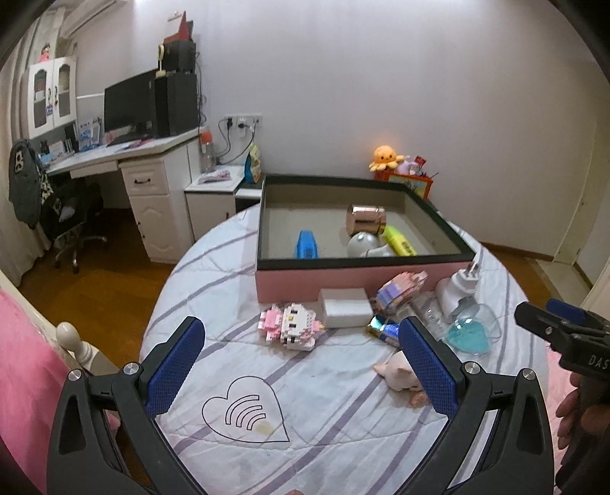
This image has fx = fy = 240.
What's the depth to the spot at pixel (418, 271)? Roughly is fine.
The camera is 10in from the spot at pixel (418, 271).
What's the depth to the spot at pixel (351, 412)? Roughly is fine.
The camera is 6in from the spot at pixel (351, 412).
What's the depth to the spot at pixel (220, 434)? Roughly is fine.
The camera is 5in from the spot at pixel (220, 434).
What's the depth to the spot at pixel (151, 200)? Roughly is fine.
The camera is 40in from the spot at pixel (151, 200).
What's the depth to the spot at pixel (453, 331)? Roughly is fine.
The camera is 9in from the spot at pixel (453, 331).
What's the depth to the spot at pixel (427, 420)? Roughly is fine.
The camera is 6in from the spot at pixel (427, 420).
